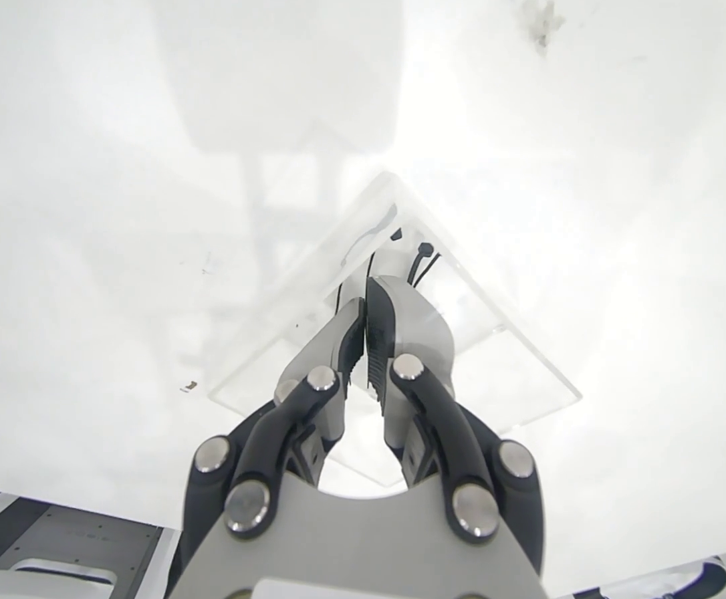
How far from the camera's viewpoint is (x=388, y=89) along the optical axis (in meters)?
0.089

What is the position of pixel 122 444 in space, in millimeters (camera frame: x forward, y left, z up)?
(194, 155, -94)

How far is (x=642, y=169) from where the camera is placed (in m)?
0.102

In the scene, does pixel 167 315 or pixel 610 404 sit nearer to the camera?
pixel 167 315

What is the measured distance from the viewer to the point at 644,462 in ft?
0.684

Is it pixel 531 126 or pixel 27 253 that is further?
pixel 27 253

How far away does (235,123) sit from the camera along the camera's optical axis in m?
0.094

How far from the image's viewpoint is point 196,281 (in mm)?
127

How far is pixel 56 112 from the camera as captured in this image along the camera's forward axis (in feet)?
0.303

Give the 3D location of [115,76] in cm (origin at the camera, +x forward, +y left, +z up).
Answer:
(8.8, 7.3, 6.6)

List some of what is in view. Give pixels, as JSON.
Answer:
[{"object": "clear square plate", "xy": [512, 367]}, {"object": "thin black zip tie", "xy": [424, 252]}]

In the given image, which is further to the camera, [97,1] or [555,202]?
[555,202]

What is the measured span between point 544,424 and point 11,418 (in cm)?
32.3

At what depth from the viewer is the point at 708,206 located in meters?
0.109

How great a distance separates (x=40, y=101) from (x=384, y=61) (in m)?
0.106

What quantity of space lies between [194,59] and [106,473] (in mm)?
268

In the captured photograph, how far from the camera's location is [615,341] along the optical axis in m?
0.147

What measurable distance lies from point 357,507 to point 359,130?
103 mm
